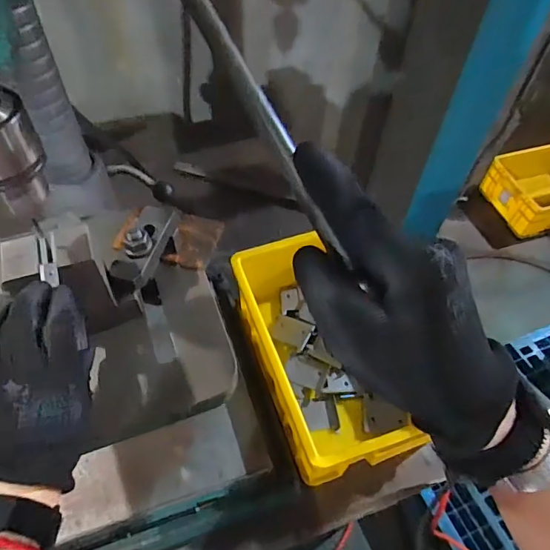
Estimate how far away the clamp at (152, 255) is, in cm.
45.0
